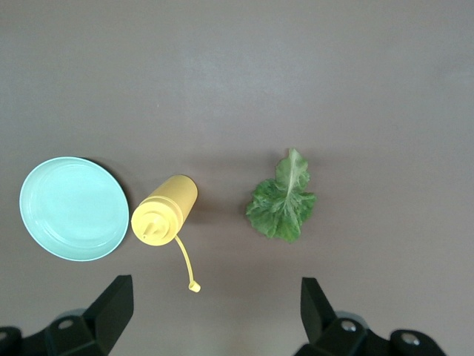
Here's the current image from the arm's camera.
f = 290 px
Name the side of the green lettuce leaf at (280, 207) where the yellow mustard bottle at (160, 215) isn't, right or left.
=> right
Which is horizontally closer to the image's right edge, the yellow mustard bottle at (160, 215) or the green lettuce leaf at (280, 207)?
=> the green lettuce leaf
